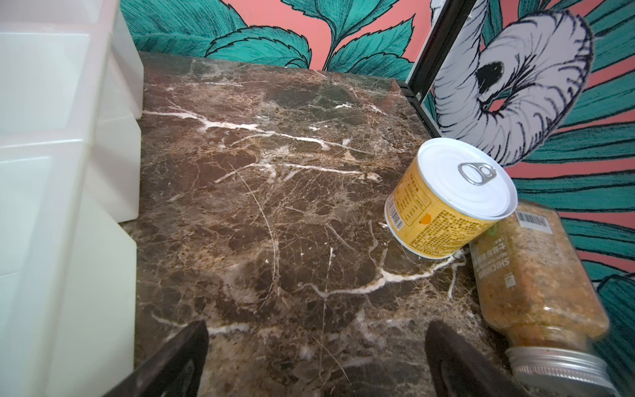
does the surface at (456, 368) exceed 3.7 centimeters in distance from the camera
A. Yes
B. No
A

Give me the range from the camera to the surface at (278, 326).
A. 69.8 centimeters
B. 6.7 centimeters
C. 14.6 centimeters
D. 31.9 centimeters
C

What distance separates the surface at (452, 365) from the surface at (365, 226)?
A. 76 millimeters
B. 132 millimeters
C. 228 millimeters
B

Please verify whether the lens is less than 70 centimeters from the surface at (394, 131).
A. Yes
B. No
A

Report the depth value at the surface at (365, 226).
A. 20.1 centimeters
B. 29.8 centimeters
A

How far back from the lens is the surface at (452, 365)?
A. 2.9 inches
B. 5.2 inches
A

